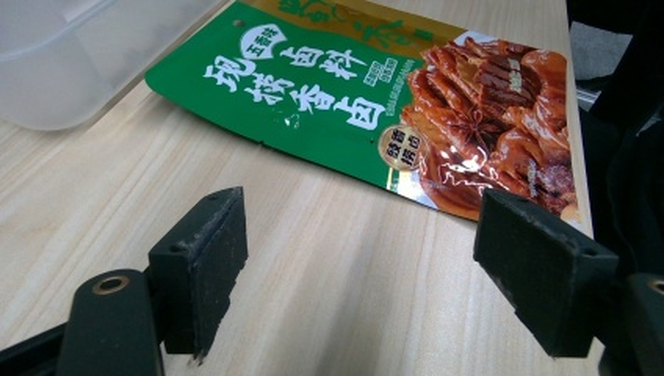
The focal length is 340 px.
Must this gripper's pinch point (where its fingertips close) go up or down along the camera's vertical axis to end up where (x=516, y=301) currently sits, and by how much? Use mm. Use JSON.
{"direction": "down", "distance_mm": 20}

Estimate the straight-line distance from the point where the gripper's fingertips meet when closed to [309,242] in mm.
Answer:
49

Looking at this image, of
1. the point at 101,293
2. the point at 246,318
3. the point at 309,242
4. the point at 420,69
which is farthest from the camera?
the point at 420,69

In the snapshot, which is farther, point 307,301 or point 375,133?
point 375,133

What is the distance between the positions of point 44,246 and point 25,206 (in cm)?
2.4

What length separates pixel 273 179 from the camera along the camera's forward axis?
17.1cm

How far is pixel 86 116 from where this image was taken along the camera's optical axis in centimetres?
17.1

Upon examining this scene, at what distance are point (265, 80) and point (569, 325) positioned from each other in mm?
178

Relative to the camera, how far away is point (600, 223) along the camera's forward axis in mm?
233

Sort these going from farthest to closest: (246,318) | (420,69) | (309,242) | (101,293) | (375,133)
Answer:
(420,69) > (375,133) > (309,242) > (246,318) > (101,293)

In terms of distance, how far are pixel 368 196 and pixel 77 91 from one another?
147 mm

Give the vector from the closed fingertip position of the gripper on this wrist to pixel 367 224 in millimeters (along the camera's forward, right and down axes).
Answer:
(49, 7, 10)

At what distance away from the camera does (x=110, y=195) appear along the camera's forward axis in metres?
0.156

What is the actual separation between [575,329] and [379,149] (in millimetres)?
119

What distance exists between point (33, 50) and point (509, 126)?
225 mm

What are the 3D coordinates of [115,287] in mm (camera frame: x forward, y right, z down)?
(64, -41, 19)

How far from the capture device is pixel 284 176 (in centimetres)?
17.2

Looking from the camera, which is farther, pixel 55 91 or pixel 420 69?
pixel 420 69

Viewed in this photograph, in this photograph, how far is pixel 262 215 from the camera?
160 mm

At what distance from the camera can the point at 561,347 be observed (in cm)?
7.0

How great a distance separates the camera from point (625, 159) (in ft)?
0.912

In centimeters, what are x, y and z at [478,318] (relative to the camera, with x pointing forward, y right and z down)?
(14.4, 6.2, 5.6)

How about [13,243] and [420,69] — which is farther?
[420,69]

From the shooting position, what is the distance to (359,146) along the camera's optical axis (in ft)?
0.570

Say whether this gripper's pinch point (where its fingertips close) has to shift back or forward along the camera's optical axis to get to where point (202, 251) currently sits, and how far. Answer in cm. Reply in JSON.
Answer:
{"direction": "back", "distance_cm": 4.4}

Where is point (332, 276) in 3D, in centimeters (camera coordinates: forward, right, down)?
(14.8, 0.0, 3.8)

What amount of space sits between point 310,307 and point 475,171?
0.105 m
